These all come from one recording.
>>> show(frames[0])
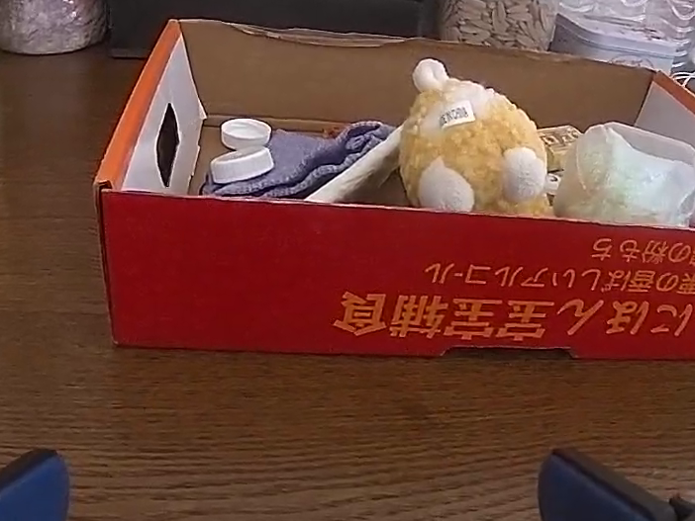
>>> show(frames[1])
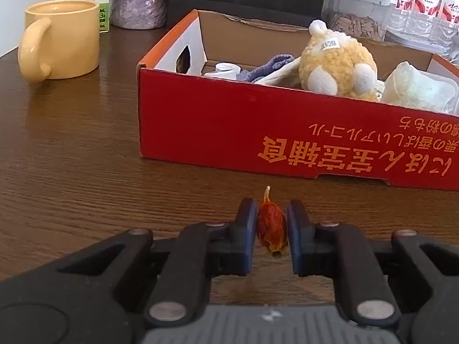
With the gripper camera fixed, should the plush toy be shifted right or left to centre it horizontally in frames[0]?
left

